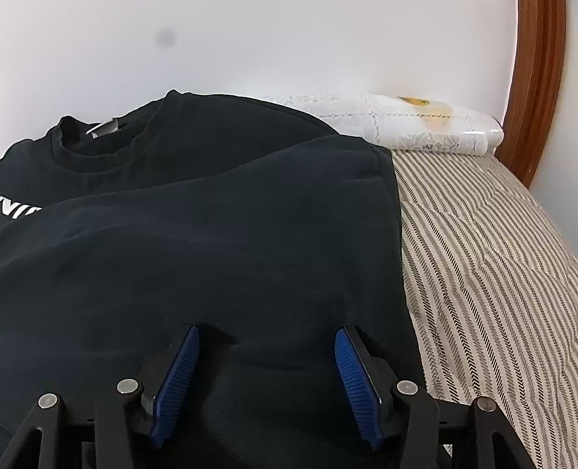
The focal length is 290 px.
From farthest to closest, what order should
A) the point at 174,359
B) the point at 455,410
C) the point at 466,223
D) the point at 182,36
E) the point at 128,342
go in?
the point at 182,36 → the point at 466,223 → the point at 128,342 → the point at 174,359 → the point at 455,410

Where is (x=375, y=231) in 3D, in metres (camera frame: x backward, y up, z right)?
(-0.152, 0.002, 0.047)

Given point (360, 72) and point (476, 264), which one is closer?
point (476, 264)

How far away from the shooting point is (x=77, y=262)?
0.133m

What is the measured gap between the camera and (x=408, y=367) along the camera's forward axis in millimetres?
102

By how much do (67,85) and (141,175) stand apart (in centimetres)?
19.0

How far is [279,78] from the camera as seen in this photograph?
0.287m

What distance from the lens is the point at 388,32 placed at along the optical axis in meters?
0.256

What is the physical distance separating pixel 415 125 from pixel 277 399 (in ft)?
0.913

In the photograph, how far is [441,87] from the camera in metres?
0.302

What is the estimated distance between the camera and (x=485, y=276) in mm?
162

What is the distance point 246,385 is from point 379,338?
2.29 inches

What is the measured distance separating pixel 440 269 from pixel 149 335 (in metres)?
0.172

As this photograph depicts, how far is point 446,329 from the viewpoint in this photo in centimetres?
13.7

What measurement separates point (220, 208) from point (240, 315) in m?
0.073

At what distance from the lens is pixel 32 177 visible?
221 millimetres

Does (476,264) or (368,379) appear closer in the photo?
(368,379)

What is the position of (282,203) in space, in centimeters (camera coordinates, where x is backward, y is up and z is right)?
(-17.1, 1.9, -0.4)

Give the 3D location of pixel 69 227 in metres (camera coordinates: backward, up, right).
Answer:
(-0.159, 0.008, -0.152)

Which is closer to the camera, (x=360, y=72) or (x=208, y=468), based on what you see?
(x=208, y=468)

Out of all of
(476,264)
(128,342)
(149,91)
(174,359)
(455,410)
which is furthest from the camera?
(149,91)

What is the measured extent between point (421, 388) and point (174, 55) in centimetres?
34.0

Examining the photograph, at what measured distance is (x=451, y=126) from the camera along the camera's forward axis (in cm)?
26.4
